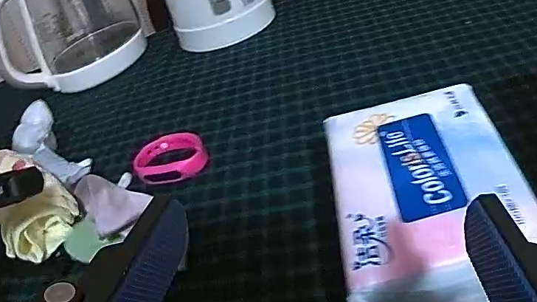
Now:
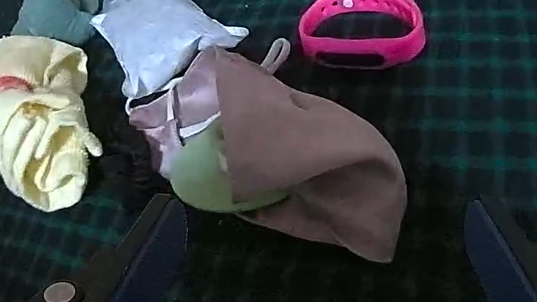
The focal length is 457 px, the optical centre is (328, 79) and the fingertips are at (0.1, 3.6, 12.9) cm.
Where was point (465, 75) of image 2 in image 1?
[228, 174]
